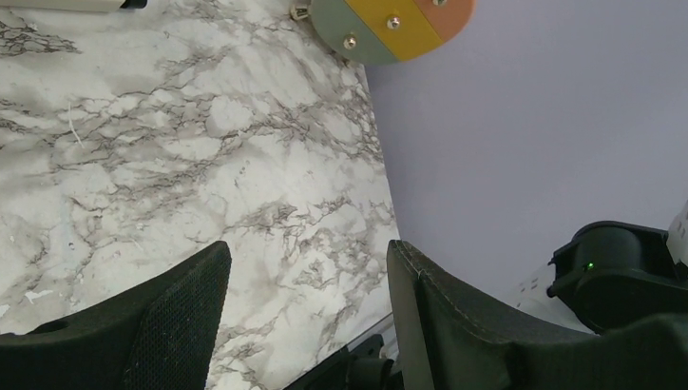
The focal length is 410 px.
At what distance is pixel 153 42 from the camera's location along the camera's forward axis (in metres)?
0.421

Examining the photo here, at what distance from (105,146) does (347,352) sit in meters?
0.417

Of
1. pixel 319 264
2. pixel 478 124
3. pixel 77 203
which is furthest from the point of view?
pixel 478 124

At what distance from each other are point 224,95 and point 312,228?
0.710 ft

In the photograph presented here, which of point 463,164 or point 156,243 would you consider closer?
point 156,243

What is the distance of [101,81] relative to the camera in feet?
1.200

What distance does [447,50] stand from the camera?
78.9 centimetres

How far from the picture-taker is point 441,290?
9.6 cm

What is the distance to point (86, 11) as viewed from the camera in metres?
0.365

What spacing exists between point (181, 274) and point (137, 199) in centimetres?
30.9

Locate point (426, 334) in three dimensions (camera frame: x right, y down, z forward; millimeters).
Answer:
(20, 33, 99)

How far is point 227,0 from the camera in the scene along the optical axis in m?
0.529

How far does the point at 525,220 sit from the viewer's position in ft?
2.429

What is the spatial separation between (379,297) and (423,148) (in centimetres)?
30.7

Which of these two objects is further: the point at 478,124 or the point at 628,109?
the point at 478,124

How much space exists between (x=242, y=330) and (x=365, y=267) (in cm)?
28.2

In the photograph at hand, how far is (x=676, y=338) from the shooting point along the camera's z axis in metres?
0.035

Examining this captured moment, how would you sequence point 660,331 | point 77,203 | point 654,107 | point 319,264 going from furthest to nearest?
point 654,107 → point 319,264 → point 77,203 → point 660,331

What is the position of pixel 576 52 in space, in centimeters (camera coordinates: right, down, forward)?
(37.8, -23.2, 68.3)

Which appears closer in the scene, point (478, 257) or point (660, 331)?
point (660, 331)

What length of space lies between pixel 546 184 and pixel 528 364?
29.29 inches

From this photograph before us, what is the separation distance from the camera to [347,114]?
0.735 m

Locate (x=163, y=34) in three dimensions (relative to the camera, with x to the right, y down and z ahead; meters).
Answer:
(-0.194, -0.172, 0.434)
